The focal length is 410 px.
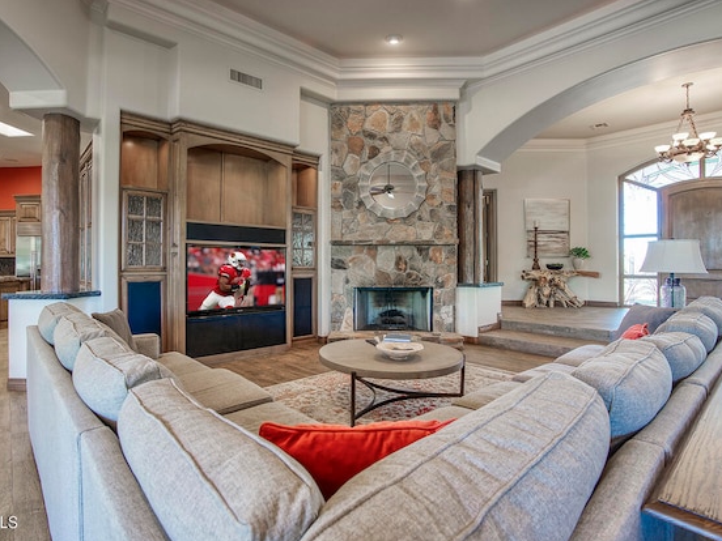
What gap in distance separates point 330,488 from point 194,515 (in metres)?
0.30

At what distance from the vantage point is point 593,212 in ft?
26.7

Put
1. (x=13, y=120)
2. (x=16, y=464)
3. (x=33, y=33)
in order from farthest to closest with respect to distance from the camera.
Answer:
(x=13, y=120) > (x=33, y=33) > (x=16, y=464)

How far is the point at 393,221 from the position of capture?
543 centimetres

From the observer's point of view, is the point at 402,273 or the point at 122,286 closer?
the point at 122,286

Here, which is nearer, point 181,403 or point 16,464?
point 181,403

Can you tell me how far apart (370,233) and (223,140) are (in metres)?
2.14

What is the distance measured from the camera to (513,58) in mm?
4997

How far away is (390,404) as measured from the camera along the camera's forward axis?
3172 millimetres

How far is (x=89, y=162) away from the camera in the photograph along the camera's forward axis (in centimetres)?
406

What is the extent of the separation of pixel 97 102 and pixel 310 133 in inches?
95.6

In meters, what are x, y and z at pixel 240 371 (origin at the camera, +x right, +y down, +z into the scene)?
(-1.23, 1.03, 4.08)

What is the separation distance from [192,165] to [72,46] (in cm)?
143

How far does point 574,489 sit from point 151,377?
102cm

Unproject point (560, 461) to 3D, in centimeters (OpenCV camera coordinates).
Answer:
(34, 32, 71)

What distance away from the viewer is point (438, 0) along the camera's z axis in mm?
4039

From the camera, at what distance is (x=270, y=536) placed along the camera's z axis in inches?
19.3

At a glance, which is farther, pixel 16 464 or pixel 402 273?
pixel 402 273

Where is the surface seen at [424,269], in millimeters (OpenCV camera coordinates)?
(834, -9, 5475)

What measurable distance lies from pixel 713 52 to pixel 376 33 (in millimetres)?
3316

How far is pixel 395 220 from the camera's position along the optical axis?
5.42 m

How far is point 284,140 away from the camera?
478 centimetres

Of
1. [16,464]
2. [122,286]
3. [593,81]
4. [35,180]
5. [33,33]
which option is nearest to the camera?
[16,464]
